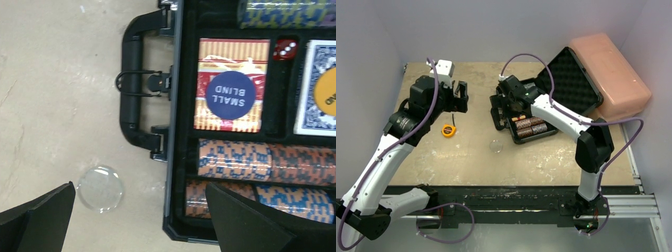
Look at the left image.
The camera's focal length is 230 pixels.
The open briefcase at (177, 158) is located 9 cm from the end effector's fingertips.
